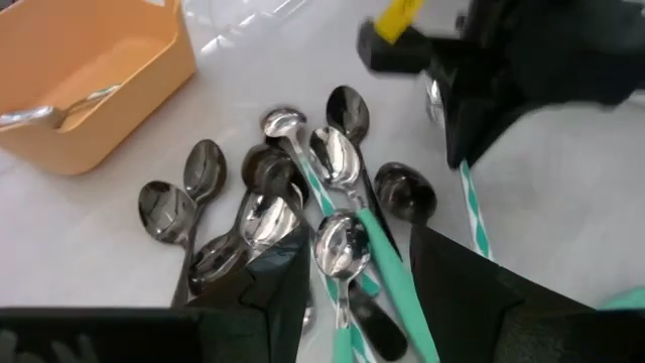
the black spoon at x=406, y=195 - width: 5.3 centimetres.
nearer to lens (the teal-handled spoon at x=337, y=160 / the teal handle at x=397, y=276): The teal handle.
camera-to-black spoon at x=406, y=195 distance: 25.0 centimetres.
